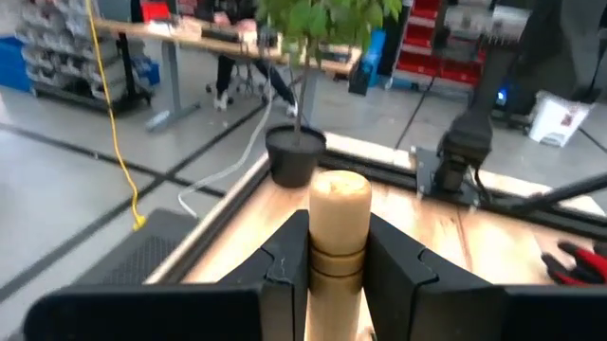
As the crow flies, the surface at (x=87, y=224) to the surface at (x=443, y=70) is 436 cm.
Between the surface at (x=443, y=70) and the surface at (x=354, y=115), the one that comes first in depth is the surface at (x=354, y=115).
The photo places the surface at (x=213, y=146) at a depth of 240 cm.
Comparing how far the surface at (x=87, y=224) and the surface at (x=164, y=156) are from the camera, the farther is the surface at (x=164, y=156).
